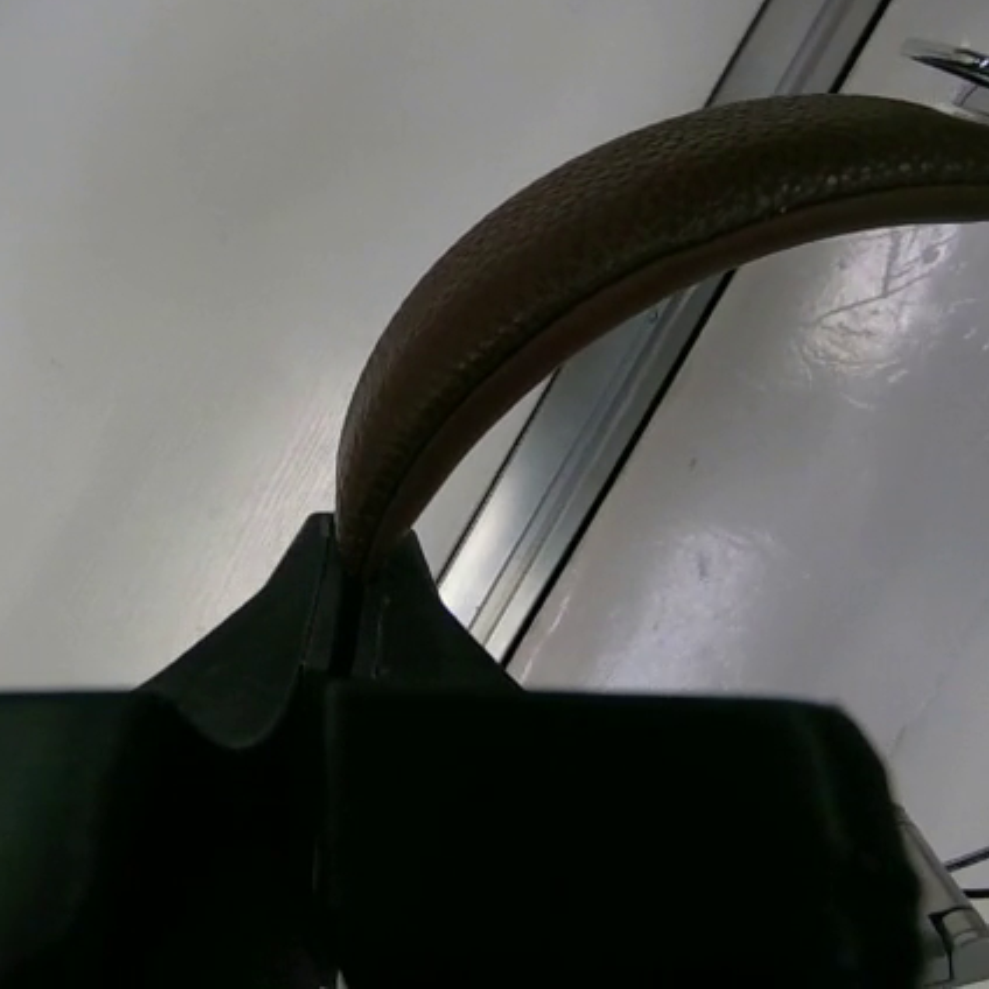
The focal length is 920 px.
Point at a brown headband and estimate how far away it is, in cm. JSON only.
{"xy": [698, 194], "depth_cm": 9.6}
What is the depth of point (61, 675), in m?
0.394
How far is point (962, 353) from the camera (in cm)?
35.2
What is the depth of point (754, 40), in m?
0.360
